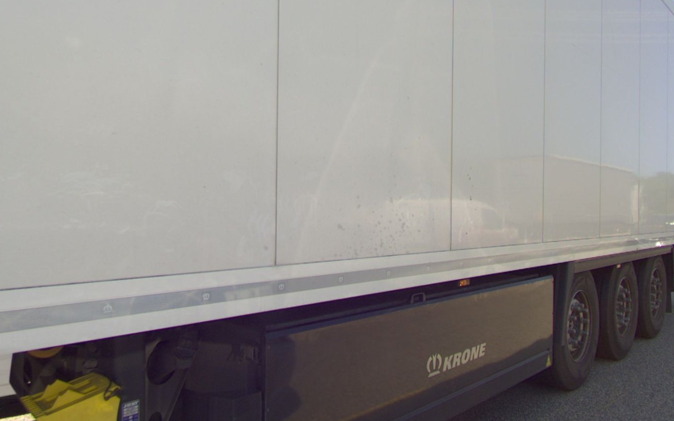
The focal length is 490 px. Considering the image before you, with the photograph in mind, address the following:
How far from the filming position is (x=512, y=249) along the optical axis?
3.04 m

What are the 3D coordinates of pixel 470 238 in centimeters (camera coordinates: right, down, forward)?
(74, 15, 282)

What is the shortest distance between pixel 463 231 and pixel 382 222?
0.68 metres

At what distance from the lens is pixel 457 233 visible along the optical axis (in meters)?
2.70

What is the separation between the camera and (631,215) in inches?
197

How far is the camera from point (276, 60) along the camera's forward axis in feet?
4.86

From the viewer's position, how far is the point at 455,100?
8.76 ft

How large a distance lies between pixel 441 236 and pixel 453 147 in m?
0.47

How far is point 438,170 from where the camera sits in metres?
2.61

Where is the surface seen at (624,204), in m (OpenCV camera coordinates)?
(2.66, -0.06, 4.85)

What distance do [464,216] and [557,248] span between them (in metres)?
1.32

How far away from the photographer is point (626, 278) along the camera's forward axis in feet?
16.9

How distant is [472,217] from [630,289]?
141 inches

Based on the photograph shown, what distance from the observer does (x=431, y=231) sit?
252 cm

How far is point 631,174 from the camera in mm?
4973

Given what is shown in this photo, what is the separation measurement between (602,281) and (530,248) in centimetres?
230

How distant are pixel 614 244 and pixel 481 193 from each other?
2.54 m

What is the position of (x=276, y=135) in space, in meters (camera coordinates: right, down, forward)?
(-0.20, -0.24, 1.59)
